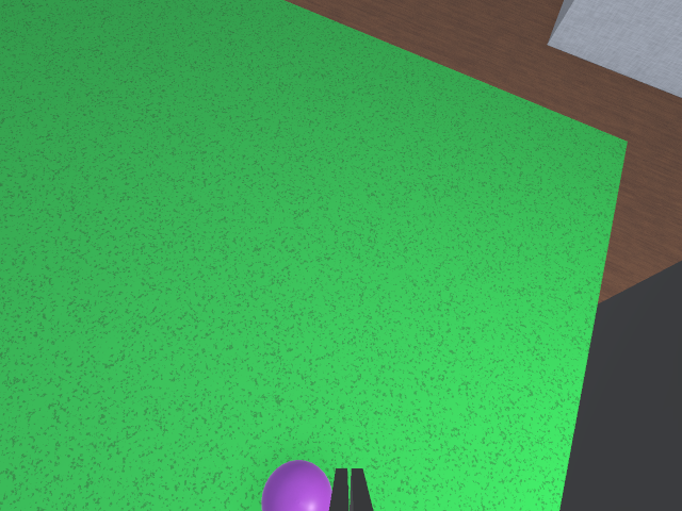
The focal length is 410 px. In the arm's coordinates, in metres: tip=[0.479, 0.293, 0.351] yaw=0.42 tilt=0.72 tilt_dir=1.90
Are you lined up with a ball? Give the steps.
Ball: pixel (296, 489)
Spot straight below the gripper: (309, 471)
Gap right in the picture ≈ -0.011 m
Gap up in the picture ≈ -0.014 m
Picture right, in the arm's axes = (cos(yaw), sin(yaw)) = (cos(0.42), sin(0.42)) = (0.913, 0.408)
Picture up, in the arm's axes = (-sin(yaw), cos(yaw)) = (-0.408, 0.913)
Move = gap right × picture right + gap up × picture up = -0.011 × (0.913, 0.408) + (-0.014) × (-0.408, 0.913) = (-0.004, -0.017) m
New position = tip + move = (0.479, 0.293) + (-0.004, -0.017) = (0.475, 0.276) m
Length of the move = √((-0.004)² + (-0.017)²) = 0.017 m
Lined up (within 0.02 m)? 0.017 < 0.02, so yes
